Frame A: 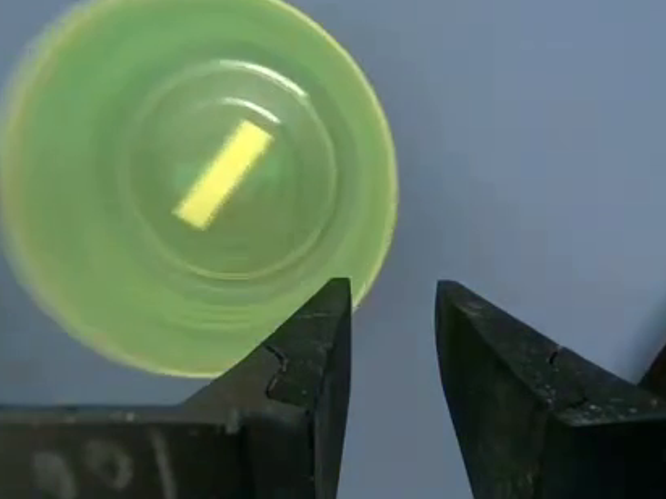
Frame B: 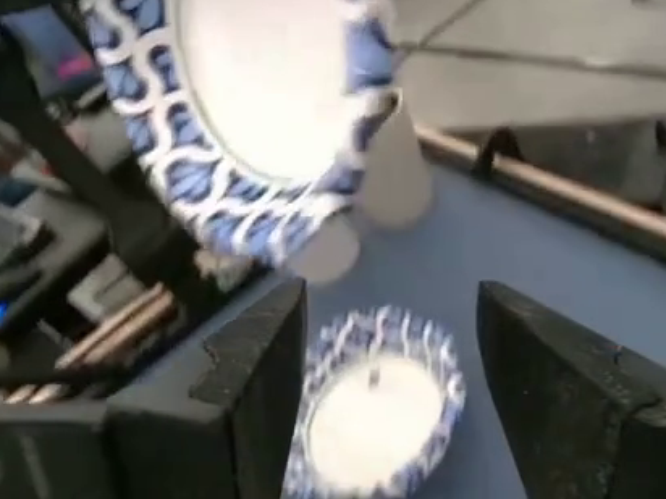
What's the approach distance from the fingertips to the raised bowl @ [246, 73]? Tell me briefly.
The raised bowl @ [246, 73] is 15.9 cm ahead.
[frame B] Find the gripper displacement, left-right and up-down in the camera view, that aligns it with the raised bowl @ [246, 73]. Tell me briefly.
5.8 cm to the left and 3.1 cm up, then it's aligned.
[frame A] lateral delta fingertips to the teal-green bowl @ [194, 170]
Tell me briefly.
6.4 cm to the left.
